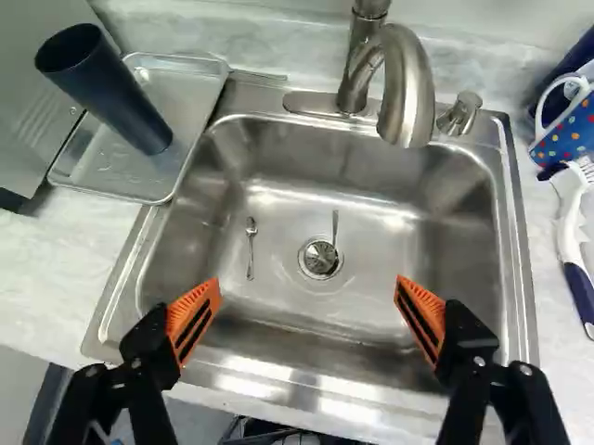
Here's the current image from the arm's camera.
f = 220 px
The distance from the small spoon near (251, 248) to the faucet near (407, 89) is 0.45 m.
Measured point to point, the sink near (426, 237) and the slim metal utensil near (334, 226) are 0.22 m apart.
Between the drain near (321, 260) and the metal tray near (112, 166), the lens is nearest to the metal tray.
